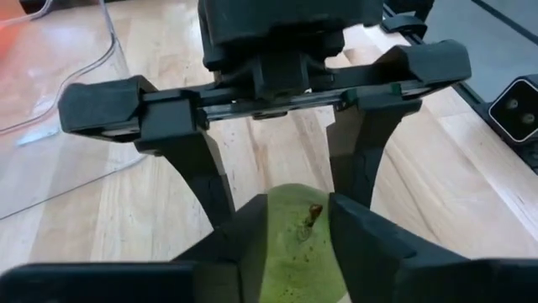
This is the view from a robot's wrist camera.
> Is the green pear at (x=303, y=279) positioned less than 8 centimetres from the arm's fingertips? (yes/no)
yes
